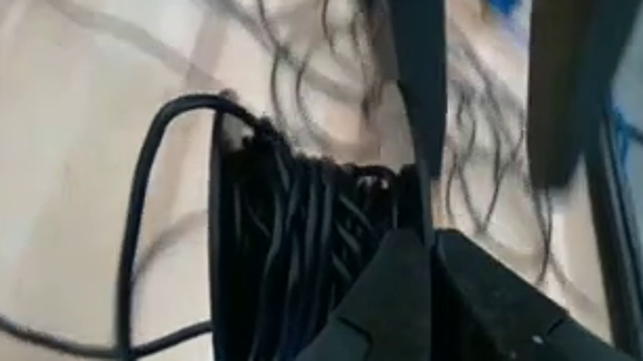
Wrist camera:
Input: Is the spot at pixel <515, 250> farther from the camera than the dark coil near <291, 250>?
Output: Yes
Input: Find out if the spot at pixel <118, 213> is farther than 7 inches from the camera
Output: Yes
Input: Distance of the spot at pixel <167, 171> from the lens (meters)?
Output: Roughly 0.347 meters
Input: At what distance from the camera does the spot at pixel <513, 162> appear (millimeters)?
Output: Roughly 483 millimeters
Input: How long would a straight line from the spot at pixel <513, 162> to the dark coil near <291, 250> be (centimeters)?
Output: Roughly 38.6 centimeters
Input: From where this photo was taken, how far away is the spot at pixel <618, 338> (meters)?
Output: Roughly 0.443 meters
